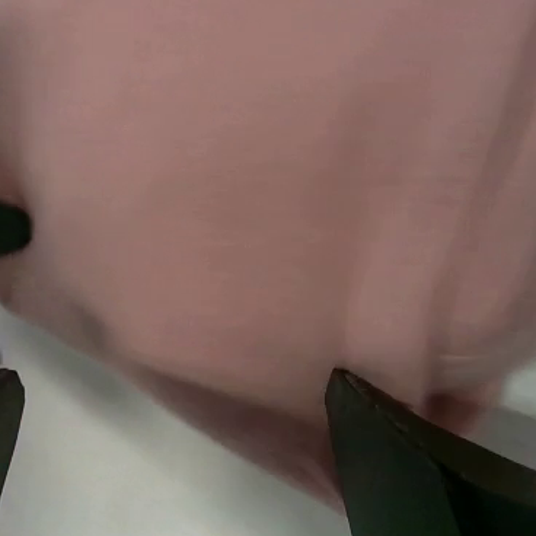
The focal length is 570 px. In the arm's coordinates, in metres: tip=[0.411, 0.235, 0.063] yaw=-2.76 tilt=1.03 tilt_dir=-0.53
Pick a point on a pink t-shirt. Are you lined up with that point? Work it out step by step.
Pink t-shirt: pixel (271, 137)
Spot straight below the gripper: (239, 368)
Offset right in the picture ≈ 0.011 m
Offset up in the picture ≈ 0.065 m
Picture right, in the arm's axes = (cos(yaw), sin(yaw)) = (cos(-2.76), sin(-2.76)) = (-0.928, -0.372)
Picture up, in the arm's axes = (-sin(yaw), cos(yaw)) = (0.372, -0.928)
Move = offset right × picture right + offset up × picture up = 0.011 × (-0.928, -0.372) + 0.065 × (0.372, -0.928) = (0.014, -0.064) m
New position = tip + move = (0.411, 0.235) + (0.014, -0.064) = (0.425, 0.171) m
Length of the move = √(0.014² + (-0.064)²) = 0.066 m
Lined up (within 0.02 m)? 0.066 ≥ 0.02, so no
